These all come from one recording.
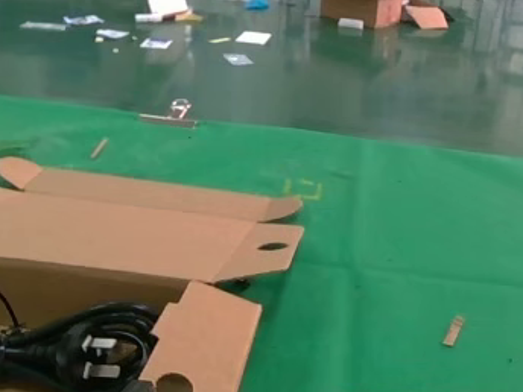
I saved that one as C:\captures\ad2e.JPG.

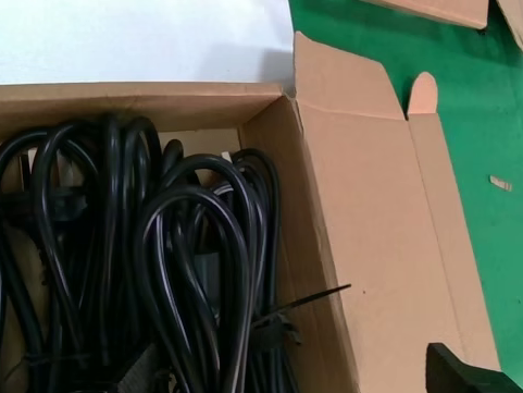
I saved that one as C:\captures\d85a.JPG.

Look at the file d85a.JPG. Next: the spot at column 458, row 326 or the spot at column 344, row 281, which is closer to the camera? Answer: The spot at column 344, row 281
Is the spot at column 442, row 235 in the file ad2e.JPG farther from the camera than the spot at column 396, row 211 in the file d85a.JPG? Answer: Yes
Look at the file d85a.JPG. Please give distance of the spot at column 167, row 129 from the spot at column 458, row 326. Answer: About 0.28 metres
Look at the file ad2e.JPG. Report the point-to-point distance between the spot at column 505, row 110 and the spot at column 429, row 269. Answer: About 2.92 metres
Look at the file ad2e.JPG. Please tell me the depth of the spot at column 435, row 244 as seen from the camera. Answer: About 0.55 metres
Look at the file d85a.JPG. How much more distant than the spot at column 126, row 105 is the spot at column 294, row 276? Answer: About 0.06 metres
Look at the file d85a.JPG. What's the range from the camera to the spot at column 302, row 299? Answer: About 0.24 metres
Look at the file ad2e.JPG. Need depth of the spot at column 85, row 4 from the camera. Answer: About 4.26 metres
